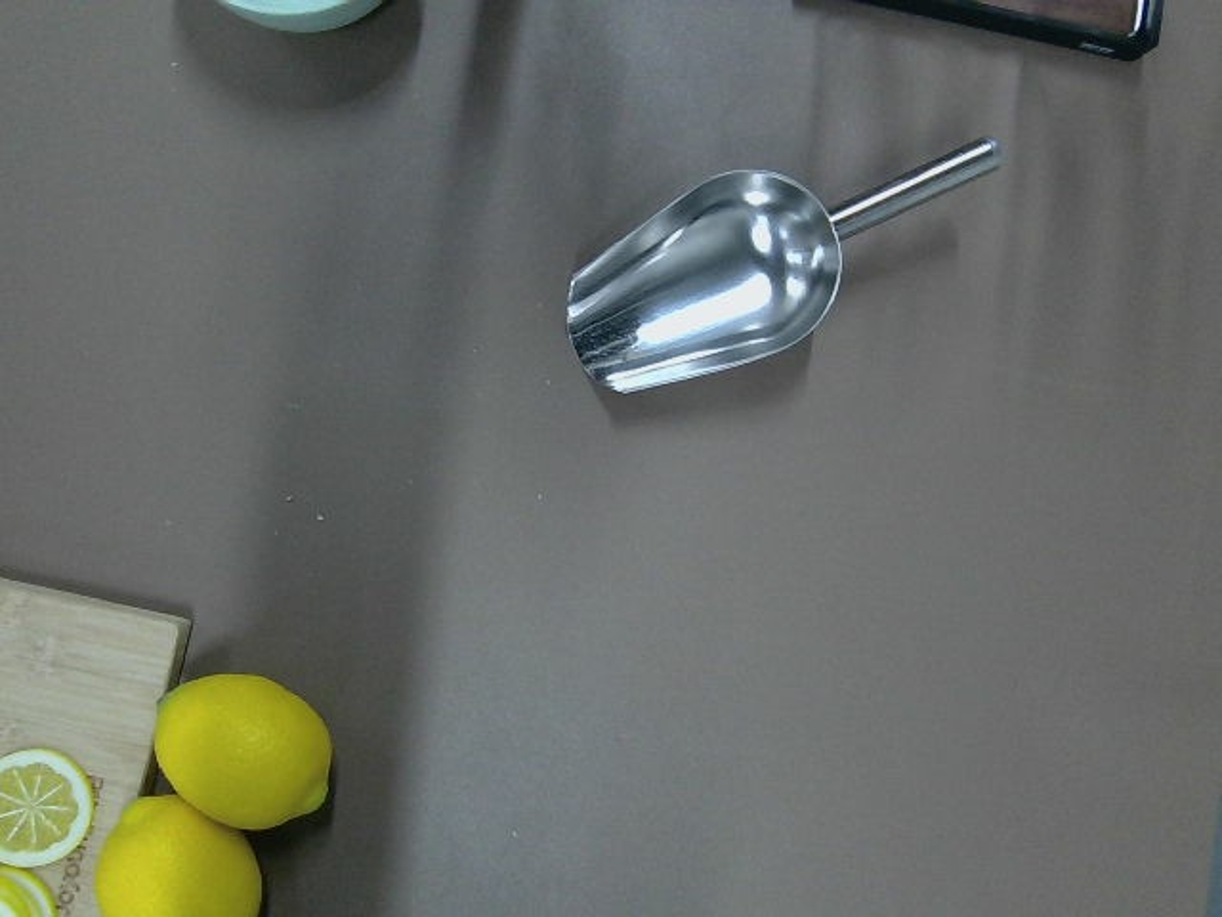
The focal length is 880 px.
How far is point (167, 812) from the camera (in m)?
0.42
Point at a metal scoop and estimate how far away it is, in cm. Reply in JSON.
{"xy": [728, 276], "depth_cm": 47.7}
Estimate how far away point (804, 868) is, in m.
0.49
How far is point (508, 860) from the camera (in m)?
0.48
